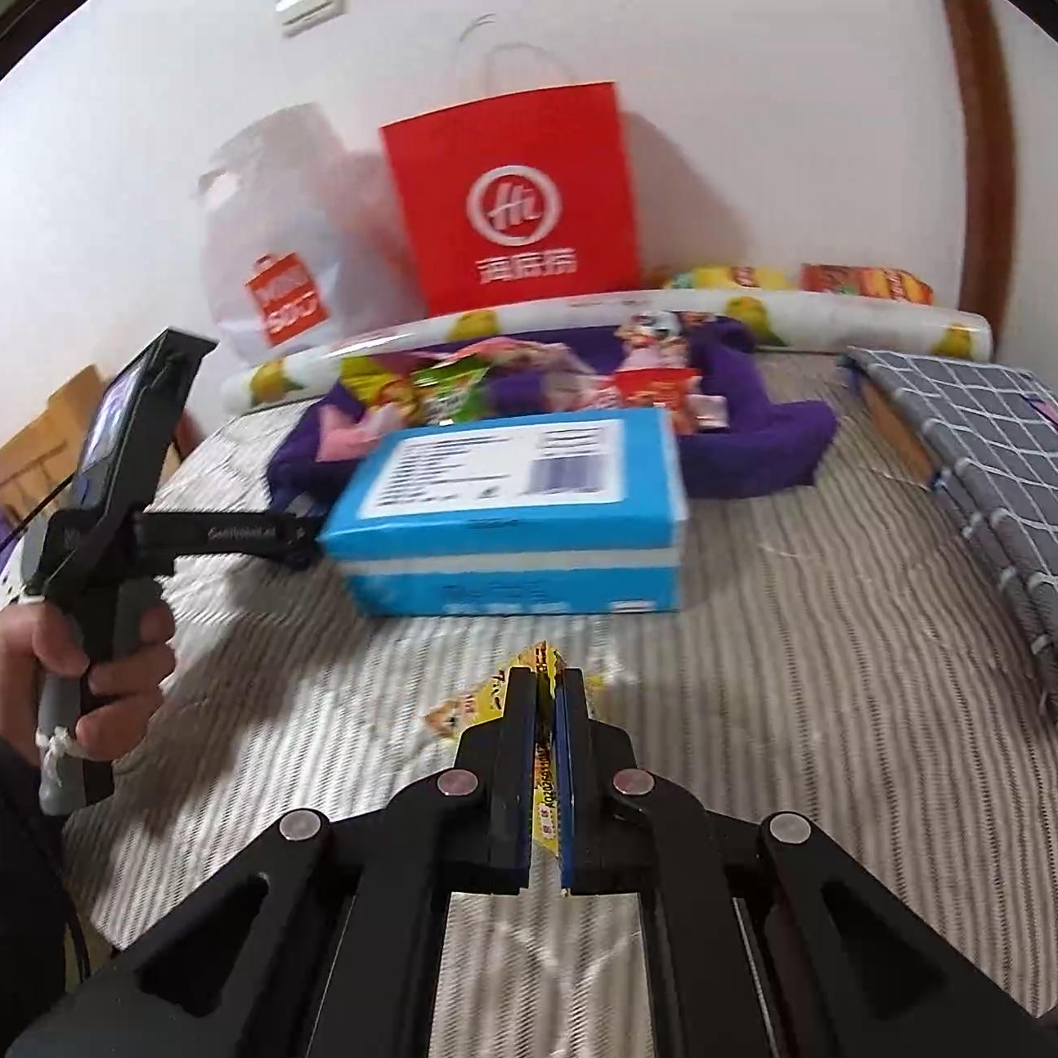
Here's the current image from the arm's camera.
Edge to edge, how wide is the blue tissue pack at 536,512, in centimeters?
Close to 9.6 cm.

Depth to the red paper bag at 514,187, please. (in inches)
That's 14.9 in.

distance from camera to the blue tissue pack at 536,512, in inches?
Somewhere near 7.7 in.

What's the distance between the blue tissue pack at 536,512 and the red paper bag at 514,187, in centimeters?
~37.5 cm

